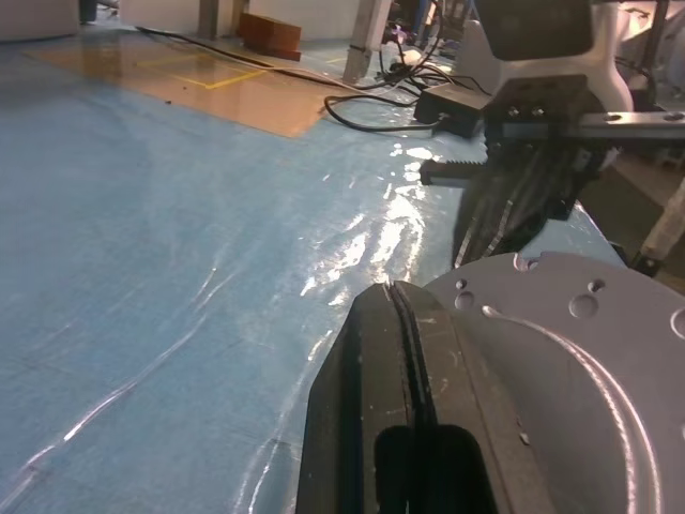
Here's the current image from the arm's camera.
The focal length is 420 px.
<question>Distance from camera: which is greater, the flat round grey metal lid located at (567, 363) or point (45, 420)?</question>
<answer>point (45, 420)</answer>
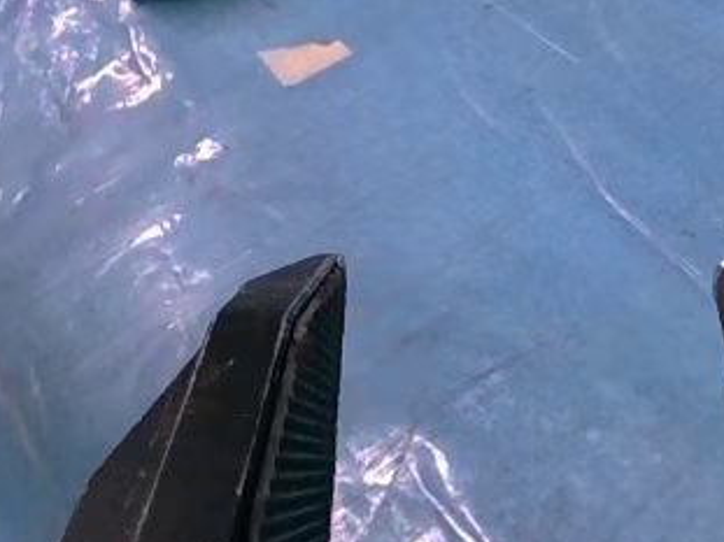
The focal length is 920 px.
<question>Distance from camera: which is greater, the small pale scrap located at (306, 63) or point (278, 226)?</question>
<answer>small pale scrap located at (306, 63)</answer>
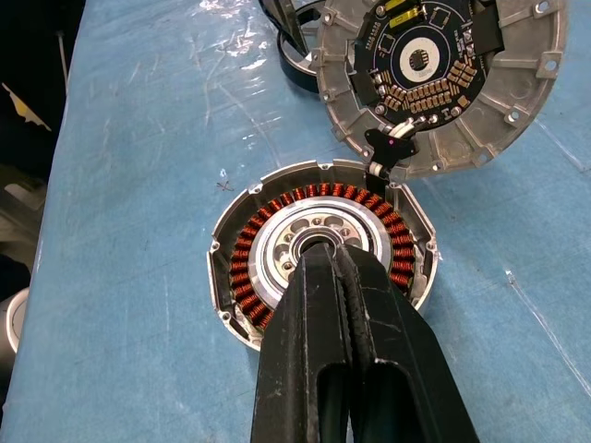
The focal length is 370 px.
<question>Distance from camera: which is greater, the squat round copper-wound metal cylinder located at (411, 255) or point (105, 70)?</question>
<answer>point (105, 70)</answer>
